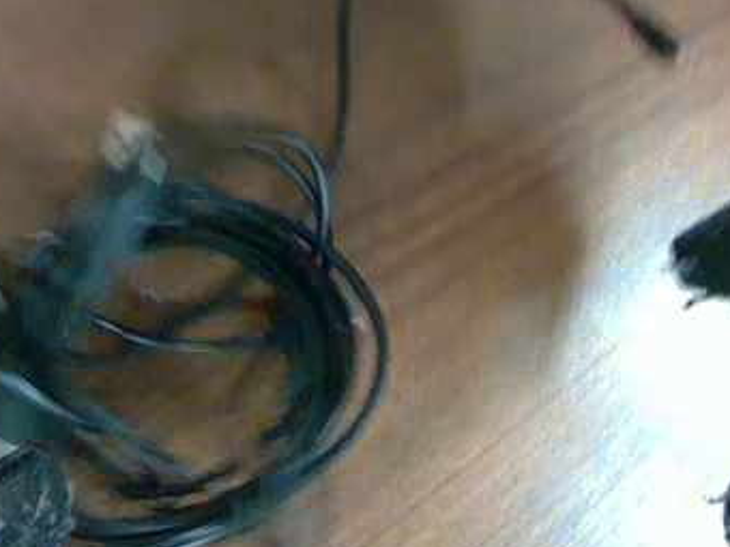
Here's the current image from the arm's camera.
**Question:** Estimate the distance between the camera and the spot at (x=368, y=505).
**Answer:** 9.2 in

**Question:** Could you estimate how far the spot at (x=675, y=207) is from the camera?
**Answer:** 10.9 in

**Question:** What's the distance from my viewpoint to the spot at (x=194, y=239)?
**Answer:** 8.8 in

